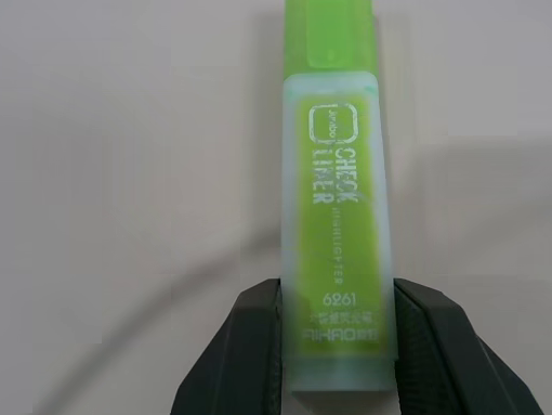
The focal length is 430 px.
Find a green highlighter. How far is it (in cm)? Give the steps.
Pixel: (337, 214)
Endpoints: (282, 194), (386, 192)
Apparent size = sqrt((386 - 282)^2 + (194 - 192)^2) = 104 px
Real size: about 2.4 cm
Distance = focal length * real size / apparent size = 430 * 2.4 / 104 = 9.9 cm
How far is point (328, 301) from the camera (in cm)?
9.0
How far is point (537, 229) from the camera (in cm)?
10.4
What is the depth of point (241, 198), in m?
0.102
